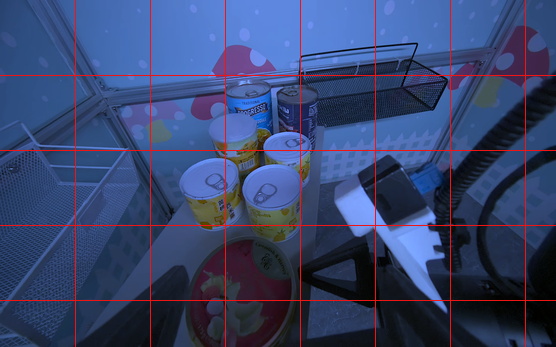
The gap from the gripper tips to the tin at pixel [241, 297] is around 9.8cm.
